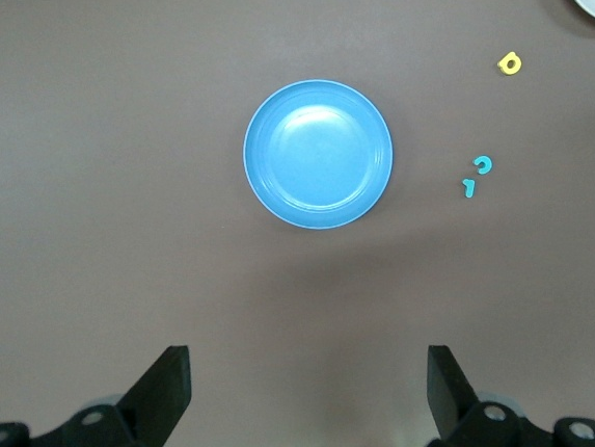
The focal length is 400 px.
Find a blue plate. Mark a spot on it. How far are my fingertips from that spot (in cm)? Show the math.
Where the fingertips would meet: at (310, 354), depth ≈ 16.4 cm
Blue plate: at (317, 140), depth ≈ 54.8 cm
Ahead = object depth - fingertip depth = 54.8 - 16.4 = 38.4 cm
Right of the fingertips ≈ -1.5 cm
Down from the fingertips ≈ -14.5 cm
Total distance = sqrt(ahead^2 + right^2 + down^2) = sqrt(38.4^2 + (-1.5)^2 + (-14.5)^2) = 41.1 cm
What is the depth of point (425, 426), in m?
0.642
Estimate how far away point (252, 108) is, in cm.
54.5
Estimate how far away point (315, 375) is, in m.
0.626
